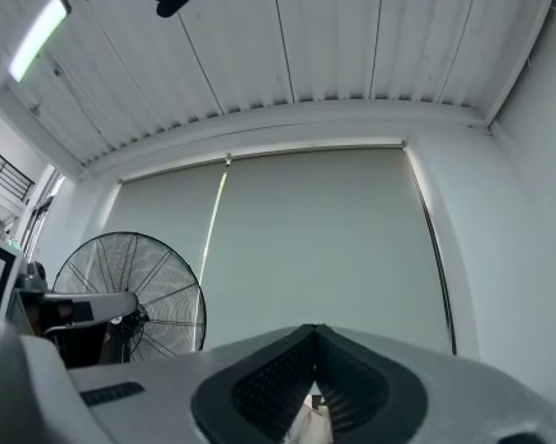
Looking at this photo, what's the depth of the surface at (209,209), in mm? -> 1758mm.
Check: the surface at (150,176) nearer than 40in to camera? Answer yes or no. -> No.
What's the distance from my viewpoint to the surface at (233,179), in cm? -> 184.8cm.
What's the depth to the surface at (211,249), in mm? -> 1545mm.
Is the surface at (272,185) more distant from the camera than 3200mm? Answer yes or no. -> No.
